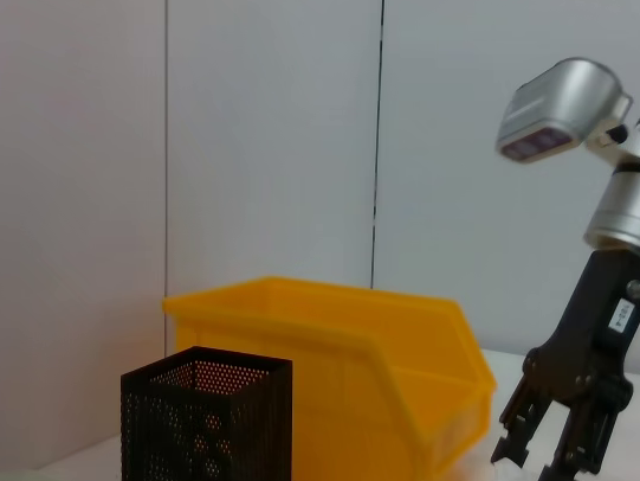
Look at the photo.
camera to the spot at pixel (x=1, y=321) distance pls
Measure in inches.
18.6
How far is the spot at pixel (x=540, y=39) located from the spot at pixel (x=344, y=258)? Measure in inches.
13.3
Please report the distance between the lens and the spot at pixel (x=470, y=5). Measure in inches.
33.5
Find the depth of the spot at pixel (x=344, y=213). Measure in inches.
34.1
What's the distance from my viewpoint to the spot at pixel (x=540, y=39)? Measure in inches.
32.5
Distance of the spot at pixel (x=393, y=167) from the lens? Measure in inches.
36.0
